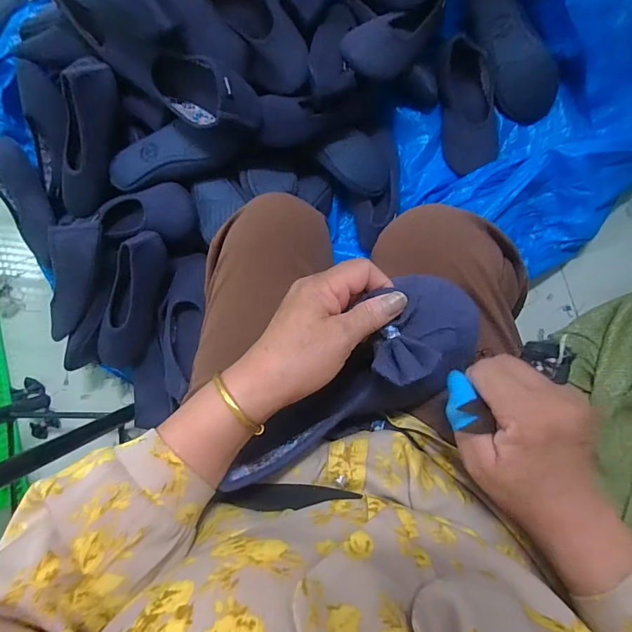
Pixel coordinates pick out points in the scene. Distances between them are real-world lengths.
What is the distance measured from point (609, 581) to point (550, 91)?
31.25 inches

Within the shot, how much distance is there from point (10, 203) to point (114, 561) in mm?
834

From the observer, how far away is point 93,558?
0.217 metres

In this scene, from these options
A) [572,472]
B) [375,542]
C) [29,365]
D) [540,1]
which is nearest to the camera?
[375,542]

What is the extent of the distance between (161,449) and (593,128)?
90.5cm

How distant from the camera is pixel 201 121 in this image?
64.7cm

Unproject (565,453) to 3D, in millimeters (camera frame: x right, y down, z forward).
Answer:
(150, 82, 239)

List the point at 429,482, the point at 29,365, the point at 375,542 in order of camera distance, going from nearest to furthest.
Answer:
the point at 375,542 → the point at 429,482 → the point at 29,365

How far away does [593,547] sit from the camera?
239 mm

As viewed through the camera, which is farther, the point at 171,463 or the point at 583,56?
the point at 583,56

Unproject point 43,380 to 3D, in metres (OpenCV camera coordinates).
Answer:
(-0.611, 0.146, 0.893)

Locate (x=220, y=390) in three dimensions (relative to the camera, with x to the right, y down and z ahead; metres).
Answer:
(-0.063, 0.048, 0.261)

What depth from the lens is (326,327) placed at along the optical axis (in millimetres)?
259

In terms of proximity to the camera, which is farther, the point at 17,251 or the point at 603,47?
the point at 17,251

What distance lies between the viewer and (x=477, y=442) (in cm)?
25.3

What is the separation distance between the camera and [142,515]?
0.763ft

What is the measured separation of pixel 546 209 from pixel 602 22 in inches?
12.16

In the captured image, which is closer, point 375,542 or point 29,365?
point 375,542

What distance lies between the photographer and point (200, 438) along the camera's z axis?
252mm

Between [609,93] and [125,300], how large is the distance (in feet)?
3.066

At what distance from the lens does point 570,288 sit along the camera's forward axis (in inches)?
30.28

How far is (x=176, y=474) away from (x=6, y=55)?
0.989m

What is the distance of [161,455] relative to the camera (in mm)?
245
